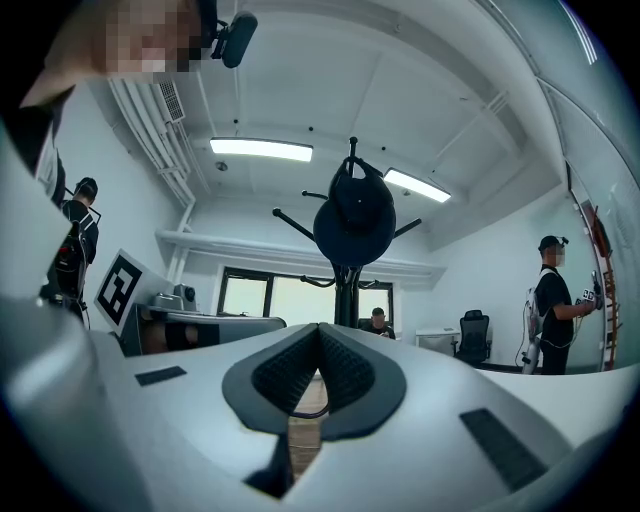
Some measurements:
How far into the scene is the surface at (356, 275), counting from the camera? About 13.2 in.
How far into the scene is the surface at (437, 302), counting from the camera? About 111.4 in.
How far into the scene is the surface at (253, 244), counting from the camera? About 90.4 in.
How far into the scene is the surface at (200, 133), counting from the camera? About 60.6 in.
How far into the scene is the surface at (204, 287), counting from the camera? About 91.7 in.
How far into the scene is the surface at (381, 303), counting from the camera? About 124.1 in.
